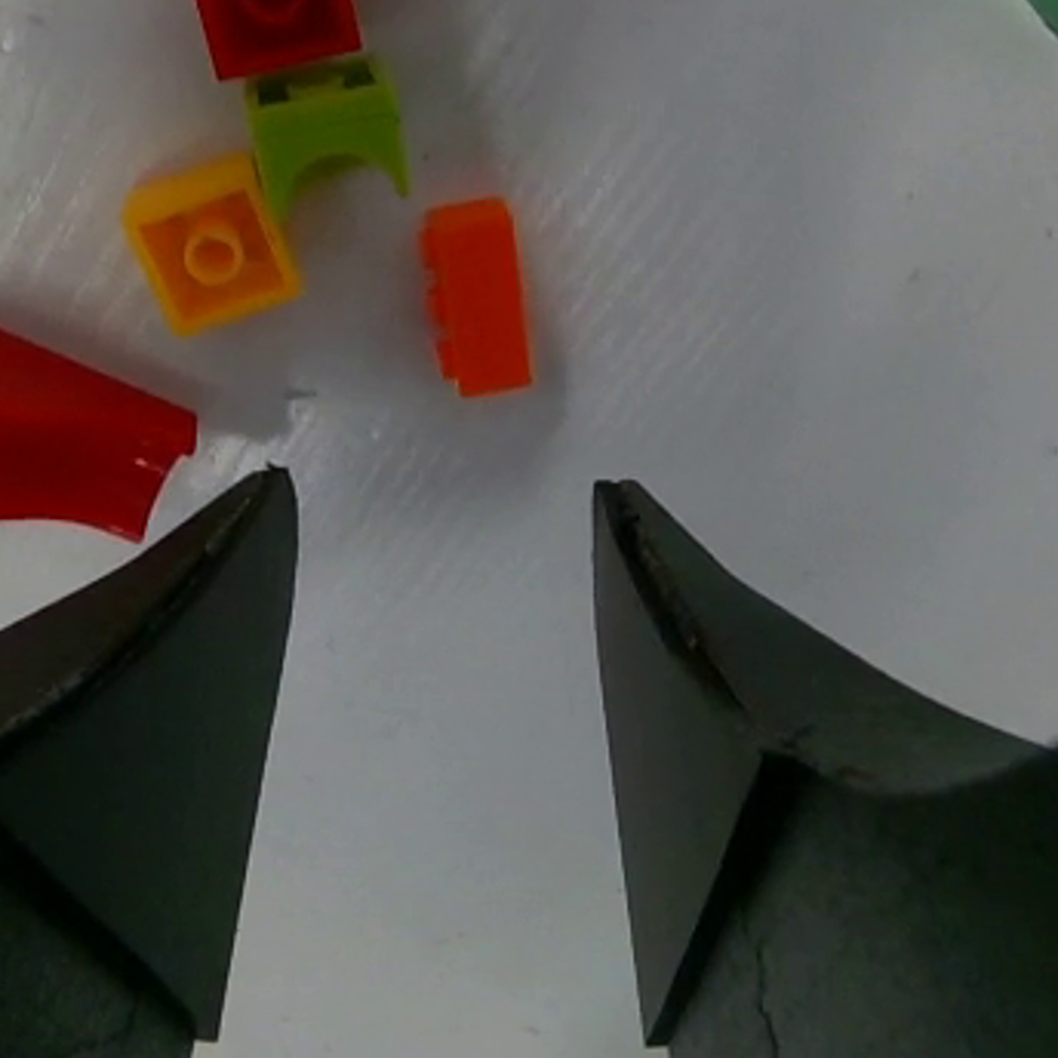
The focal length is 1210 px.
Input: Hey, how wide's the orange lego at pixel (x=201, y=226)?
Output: 15 millimetres
